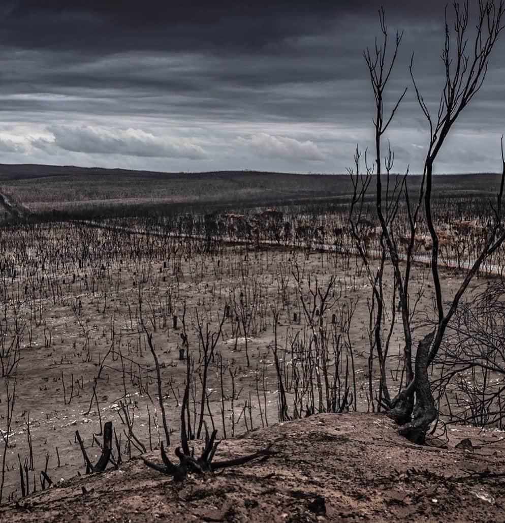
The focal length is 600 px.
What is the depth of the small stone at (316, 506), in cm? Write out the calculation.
Edges: (318, 495), (318, 515)
True span ~ 9.0 cm
Apparent span = 515 - 495 = 20 px
Depth = focal length * true span / apparent span = 600 * 9.0 / 20 = 270.0 cm
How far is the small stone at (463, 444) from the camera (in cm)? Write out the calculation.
Edges: (455, 446), (473, 446)
True span ~ 13.9 cm
Apparent span = 473 - 455 = 18 px
Depth = focal length * true span / apparent span = 600 * 13.9 / 18 = 463.3 cm
